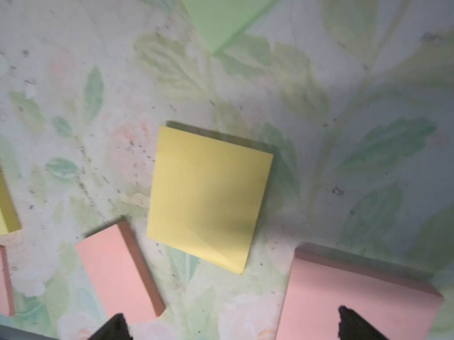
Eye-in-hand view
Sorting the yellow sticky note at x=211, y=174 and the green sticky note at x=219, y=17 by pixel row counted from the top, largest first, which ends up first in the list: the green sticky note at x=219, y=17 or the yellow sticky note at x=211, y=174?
The yellow sticky note

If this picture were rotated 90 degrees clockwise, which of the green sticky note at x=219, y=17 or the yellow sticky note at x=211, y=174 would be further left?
The yellow sticky note

